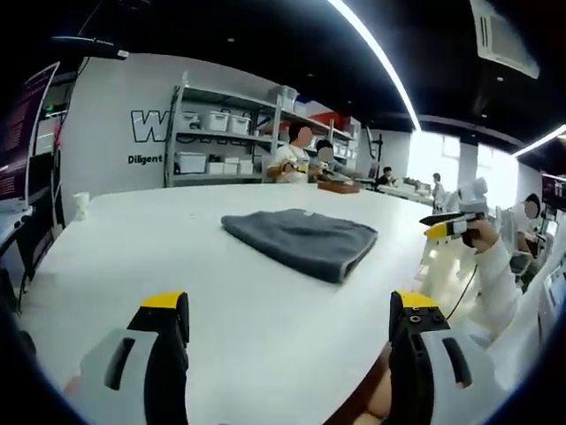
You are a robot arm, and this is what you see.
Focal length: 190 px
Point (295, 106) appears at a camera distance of 295.5 centimetres.
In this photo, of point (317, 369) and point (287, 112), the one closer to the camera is point (317, 369).
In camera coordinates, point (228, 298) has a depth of 23.5 centimetres.
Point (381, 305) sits 23.7 centimetres from the camera.
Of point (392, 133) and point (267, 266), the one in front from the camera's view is point (267, 266).
